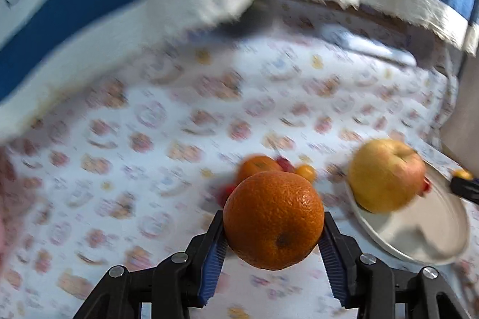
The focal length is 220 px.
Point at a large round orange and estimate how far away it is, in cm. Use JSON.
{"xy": [274, 219], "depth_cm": 8.9}
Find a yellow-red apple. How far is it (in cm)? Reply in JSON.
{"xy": [385, 174], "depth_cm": 18.8}
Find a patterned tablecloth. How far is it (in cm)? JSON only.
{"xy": [164, 120], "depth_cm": 23.6}
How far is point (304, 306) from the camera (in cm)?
15.3
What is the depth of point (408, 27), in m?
0.321
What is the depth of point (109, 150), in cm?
23.1
